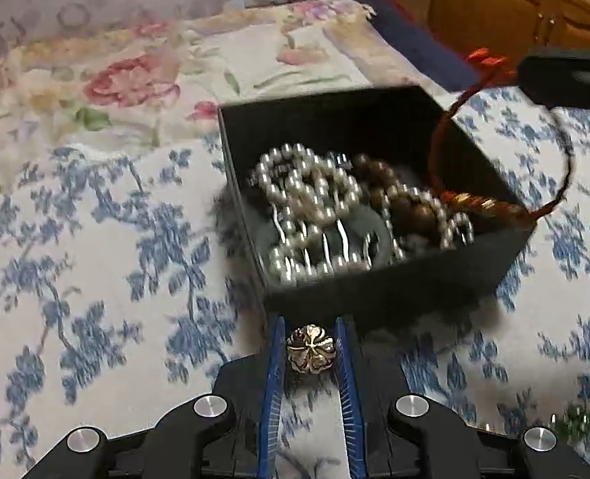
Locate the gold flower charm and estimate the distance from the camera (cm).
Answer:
(310, 348), 12.1 cm

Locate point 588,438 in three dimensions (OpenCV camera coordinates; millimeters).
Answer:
(144, 101, 152)

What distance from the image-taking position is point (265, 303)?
0.150m

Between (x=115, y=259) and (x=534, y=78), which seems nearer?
(x=534, y=78)

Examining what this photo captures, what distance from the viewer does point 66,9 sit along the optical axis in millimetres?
1494

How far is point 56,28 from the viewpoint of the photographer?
1536 millimetres

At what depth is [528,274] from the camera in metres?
0.218

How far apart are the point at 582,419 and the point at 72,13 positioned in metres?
2.126

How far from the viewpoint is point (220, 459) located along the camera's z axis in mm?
71

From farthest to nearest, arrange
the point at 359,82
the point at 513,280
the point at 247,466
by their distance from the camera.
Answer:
the point at 359,82 → the point at 513,280 → the point at 247,466

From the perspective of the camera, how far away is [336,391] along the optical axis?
0.587 feet

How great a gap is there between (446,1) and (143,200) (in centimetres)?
181.0

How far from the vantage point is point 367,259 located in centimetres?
20.5

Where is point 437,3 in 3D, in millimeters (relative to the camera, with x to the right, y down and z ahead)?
(644, -1069, 1596)

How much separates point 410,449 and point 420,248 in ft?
0.516

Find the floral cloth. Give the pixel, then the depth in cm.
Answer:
(41, 318), 19.8 cm

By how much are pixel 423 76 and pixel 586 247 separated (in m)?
0.814

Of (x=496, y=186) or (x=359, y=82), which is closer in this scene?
(x=496, y=186)

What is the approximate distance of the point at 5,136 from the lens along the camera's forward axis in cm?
74.6

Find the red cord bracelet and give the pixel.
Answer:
(502, 206)

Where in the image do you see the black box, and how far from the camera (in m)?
(475, 263), 0.175 m
